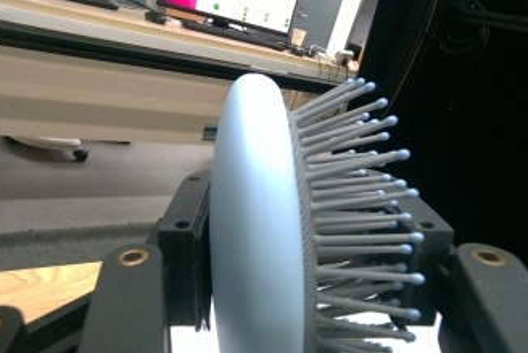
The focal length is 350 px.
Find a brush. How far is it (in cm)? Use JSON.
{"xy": [313, 245], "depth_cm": 7.7}
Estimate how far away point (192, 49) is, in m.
1.188
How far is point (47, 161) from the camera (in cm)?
160.8
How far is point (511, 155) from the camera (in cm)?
112.1
